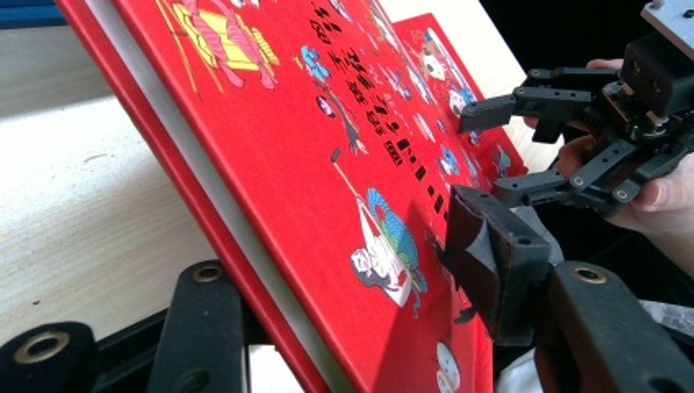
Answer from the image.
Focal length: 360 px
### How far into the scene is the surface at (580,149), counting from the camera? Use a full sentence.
In this image, the depth of the surface at (580,149) is roughly 25.2 cm.

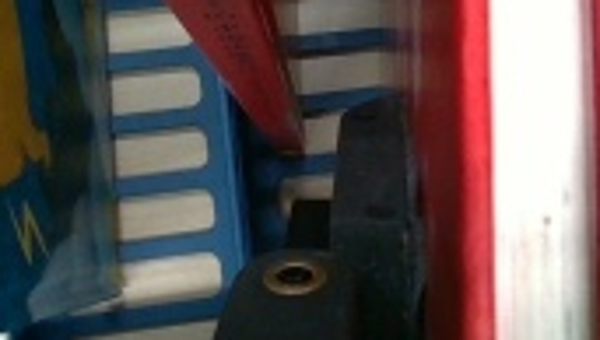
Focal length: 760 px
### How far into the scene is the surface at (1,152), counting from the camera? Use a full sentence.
In this image, the depth of the surface at (1,152) is roughly 20.0 cm.

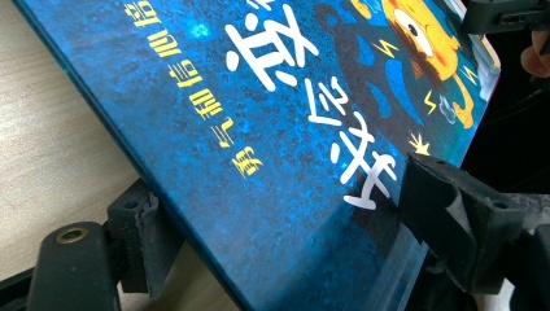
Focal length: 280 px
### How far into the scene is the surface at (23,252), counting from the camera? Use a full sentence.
In this image, the depth of the surface at (23,252) is roughly 7.9 cm.

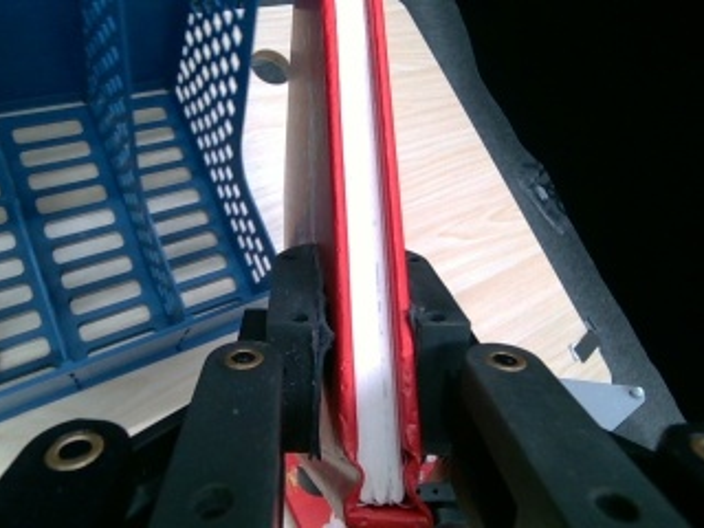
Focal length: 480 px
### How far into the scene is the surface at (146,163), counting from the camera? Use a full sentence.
In this image, the depth of the surface at (146,163) is roughly 44.2 cm.

